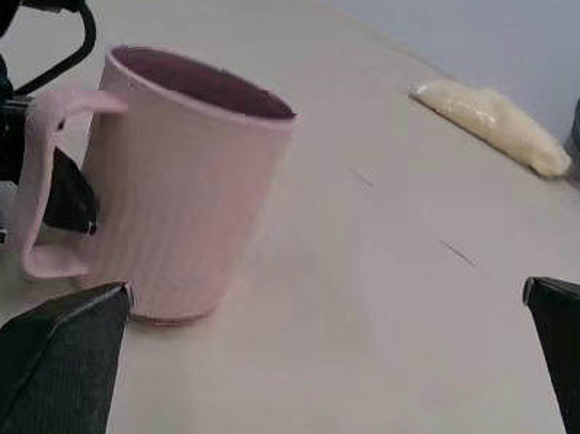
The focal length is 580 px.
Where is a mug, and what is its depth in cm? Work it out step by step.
Location: (190, 140)
Edge pixels: (25, 135), (253, 221)
Span in pixels = sqrt((253 - 25)**2 + (221 - 135)**2) = 244 px
Real span ~ 8.9 cm
Depth = focal length * real span / span in pixels = 580 * 8.9 / 244 = 21.2 cm
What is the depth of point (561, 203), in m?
0.555
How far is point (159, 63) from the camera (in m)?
0.237
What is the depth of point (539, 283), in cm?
10.0
